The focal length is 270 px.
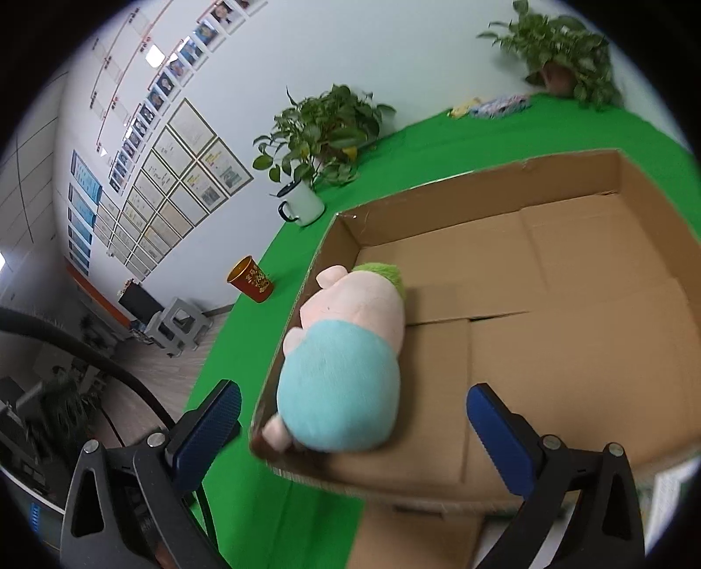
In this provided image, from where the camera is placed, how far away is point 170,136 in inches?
40.32

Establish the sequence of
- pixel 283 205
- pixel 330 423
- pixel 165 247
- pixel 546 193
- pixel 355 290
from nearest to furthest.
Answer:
1. pixel 330 423
2. pixel 355 290
3. pixel 546 193
4. pixel 283 205
5. pixel 165 247

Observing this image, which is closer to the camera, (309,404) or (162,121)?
(309,404)

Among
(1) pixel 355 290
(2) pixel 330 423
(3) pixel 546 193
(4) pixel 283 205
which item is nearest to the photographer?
(2) pixel 330 423

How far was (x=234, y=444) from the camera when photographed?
1.062ft

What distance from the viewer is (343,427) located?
0.583 ft

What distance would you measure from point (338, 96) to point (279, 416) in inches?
39.69

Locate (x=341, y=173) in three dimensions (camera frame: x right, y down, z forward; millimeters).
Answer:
(-36, -427, 809)

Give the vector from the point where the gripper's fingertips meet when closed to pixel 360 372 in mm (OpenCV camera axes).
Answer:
(5, 14, 64)

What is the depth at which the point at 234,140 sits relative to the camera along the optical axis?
3.419 ft

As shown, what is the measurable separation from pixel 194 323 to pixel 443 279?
2.614 metres

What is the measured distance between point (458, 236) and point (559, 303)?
0.174 metres

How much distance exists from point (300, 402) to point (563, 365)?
222 millimetres

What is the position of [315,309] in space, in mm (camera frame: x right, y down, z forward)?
(-34, 6, 246)

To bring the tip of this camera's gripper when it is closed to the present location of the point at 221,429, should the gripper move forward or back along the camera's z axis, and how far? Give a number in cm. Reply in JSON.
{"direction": "back", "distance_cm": 4.3}

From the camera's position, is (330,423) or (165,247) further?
(165,247)

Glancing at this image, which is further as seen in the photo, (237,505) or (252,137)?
(252,137)

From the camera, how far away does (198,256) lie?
1.809m

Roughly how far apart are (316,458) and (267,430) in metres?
0.080

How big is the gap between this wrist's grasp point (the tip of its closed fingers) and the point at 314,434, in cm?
8.7

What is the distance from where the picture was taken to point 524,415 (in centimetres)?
17.3

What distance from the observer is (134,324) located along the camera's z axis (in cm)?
305.6

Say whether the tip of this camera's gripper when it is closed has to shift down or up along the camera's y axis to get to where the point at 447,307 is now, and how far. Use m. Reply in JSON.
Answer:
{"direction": "up", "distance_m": 0.032}

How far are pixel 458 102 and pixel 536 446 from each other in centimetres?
111.5

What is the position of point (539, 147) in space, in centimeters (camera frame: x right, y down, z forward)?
(38.3, -32.0, 38.3)

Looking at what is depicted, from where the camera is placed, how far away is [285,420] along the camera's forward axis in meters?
0.194

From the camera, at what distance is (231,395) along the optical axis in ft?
0.319
